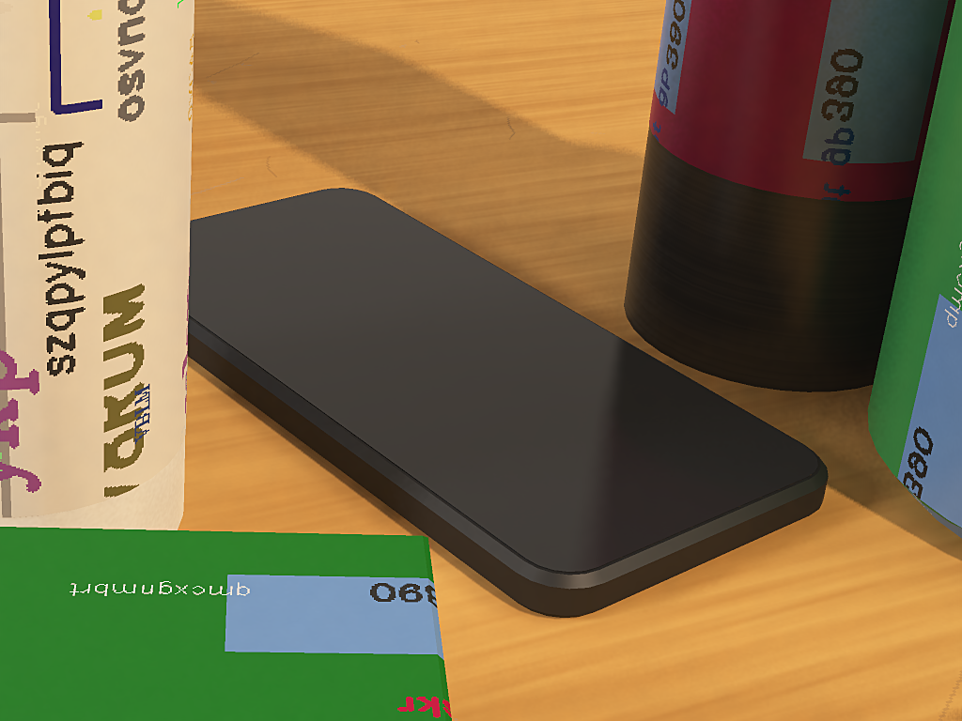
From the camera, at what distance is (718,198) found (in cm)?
35.0

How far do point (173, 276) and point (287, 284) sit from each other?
0.088 meters

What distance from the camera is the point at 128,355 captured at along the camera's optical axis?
0.271 meters

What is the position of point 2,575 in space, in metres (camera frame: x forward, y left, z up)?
(0.215, 0.055, -0.025)

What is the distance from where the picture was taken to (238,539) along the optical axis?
0.743 ft

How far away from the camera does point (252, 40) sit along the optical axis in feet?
1.681

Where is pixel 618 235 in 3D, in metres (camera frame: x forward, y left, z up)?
(0.419, -0.031, 0.028)

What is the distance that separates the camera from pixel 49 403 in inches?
10.48

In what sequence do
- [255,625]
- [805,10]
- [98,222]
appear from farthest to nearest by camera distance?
[805,10]
[98,222]
[255,625]

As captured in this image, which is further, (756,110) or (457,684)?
(756,110)

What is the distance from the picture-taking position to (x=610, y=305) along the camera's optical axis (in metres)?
0.387

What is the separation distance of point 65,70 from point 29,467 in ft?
0.196

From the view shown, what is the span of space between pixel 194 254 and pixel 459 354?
0.204ft

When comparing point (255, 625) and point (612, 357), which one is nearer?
point (255, 625)

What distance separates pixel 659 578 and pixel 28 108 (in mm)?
121

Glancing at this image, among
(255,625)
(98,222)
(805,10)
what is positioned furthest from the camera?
(805,10)

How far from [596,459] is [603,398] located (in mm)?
22

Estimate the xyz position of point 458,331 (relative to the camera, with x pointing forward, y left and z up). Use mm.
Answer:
(353, 4, 5)

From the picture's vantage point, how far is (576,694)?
0.273m

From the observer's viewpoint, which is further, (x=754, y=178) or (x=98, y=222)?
(x=754, y=178)

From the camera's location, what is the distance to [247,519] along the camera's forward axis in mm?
305

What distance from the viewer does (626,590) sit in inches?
11.49
